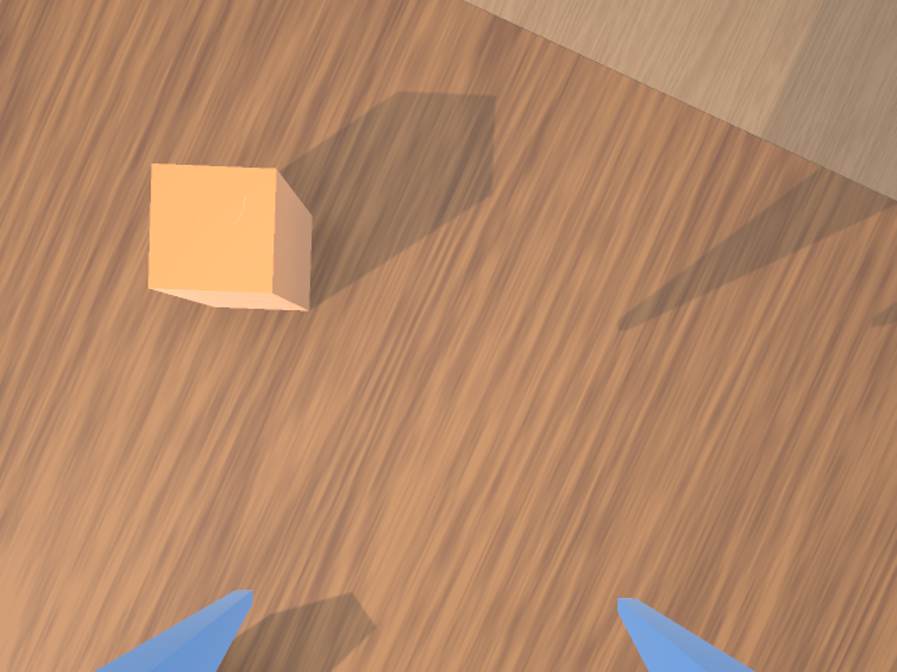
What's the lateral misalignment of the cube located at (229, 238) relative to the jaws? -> left 6.6 cm
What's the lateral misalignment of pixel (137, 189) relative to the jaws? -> left 12.5 cm
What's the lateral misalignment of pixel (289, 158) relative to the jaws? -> left 6.1 cm
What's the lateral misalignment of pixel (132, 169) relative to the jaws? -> left 12.7 cm
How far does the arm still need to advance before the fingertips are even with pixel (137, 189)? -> roughly 6.7 cm
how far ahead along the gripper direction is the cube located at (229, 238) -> roughly 2.8 cm
